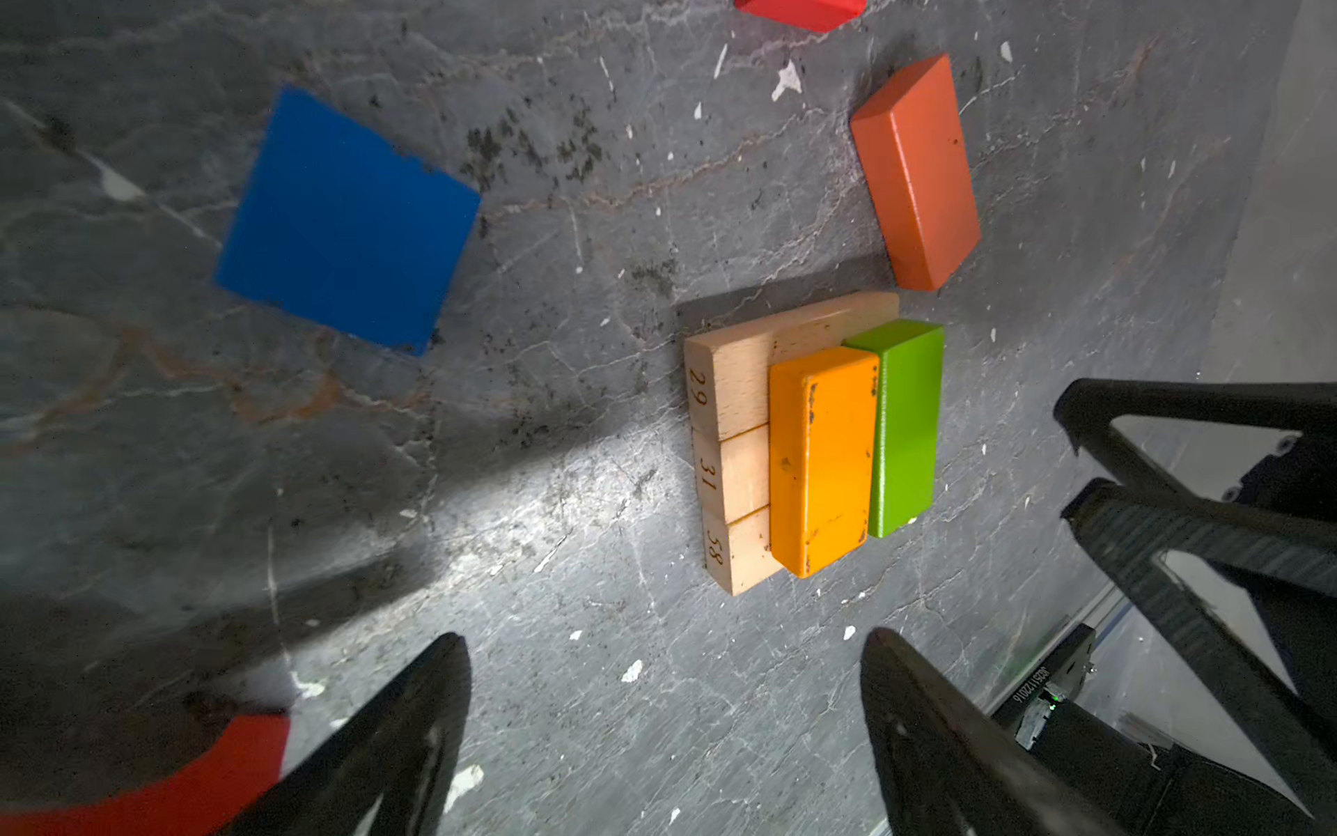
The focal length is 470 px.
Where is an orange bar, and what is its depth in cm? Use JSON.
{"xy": [824, 387], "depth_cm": 12.0}
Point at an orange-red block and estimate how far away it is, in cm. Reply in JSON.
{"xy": [907, 123], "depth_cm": 13.4}
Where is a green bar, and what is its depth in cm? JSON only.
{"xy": [907, 343], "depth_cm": 13.3}
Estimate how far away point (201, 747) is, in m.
0.093
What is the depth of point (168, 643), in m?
0.087
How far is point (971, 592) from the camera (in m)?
0.269
